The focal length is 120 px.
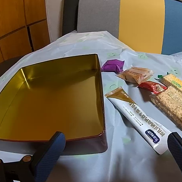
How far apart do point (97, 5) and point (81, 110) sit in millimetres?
978

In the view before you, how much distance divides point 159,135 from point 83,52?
0.429m

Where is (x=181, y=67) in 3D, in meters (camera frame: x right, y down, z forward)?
(0.323, -0.090, 0.353)

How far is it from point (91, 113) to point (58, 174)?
132mm

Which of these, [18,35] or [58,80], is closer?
[58,80]

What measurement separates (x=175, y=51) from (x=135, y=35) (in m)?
0.373

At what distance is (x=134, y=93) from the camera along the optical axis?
10.74 inches

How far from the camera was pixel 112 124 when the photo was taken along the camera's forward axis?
212 mm

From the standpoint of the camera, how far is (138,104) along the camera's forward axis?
0.243 metres

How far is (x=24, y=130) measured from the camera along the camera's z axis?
22.6cm

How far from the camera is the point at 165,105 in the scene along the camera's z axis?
0.209 metres

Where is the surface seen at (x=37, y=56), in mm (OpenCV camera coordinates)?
(-281, -176, 573)

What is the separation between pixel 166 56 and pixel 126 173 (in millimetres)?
476

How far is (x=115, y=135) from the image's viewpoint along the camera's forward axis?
19.4 centimetres

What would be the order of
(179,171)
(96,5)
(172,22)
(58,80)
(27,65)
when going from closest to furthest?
(179,171), (58,80), (27,65), (172,22), (96,5)

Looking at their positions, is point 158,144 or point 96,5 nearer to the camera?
point 158,144

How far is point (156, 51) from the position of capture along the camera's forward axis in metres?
0.878

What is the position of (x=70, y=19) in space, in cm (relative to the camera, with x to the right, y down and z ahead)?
(-23.1, -68.0, 104.0)

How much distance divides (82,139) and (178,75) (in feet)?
1.163

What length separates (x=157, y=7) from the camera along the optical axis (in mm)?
706

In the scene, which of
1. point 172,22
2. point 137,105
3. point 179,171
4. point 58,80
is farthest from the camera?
point 172,22

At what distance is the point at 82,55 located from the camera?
35.3 cm

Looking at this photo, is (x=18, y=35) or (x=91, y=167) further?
(x=18, y=35)
